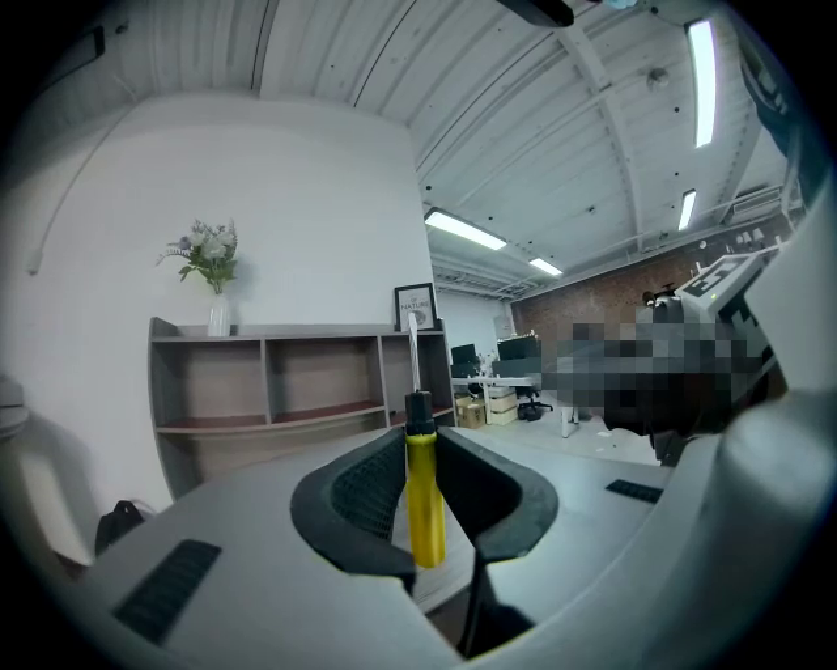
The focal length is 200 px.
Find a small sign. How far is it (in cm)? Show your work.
Position in the image: (413, 299)
Edges: (414, 285), (417, 327)
Apparent size = √((417 − 414)² + (327 − 285)²) = 42 px
True size ≈ 17.4 cm
Distance from the camera = focal length × true size ÷ apparent size = 200 × 17.4 ÷ 42 = 82.9 cm
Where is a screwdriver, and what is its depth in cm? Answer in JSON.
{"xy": [425, 505], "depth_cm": 9.3}
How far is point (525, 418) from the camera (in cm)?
288.3
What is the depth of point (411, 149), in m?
1.058
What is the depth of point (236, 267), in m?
0.490
